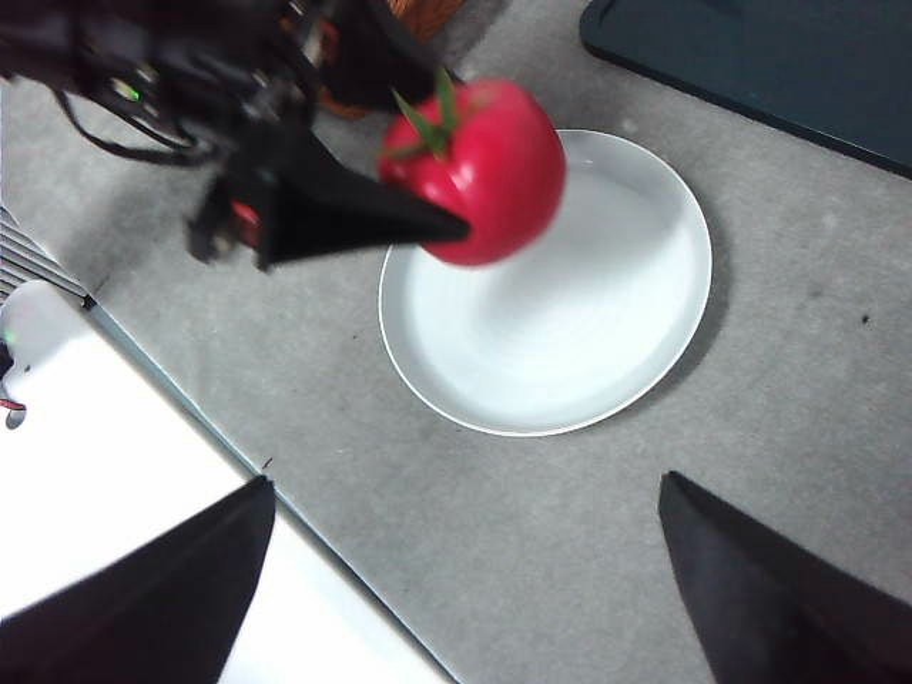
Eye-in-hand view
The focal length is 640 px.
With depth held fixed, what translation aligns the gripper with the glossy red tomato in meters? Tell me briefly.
Move 0.008 m to the right and 0.047 m up.
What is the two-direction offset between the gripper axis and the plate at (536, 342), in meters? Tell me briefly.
It's 0.038 m to the right and 0.057 m down.
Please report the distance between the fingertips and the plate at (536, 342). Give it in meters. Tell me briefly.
Around 0.235 m to the plate.
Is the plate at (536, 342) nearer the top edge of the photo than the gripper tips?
Yes.
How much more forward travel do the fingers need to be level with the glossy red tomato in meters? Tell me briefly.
0.147 m more.
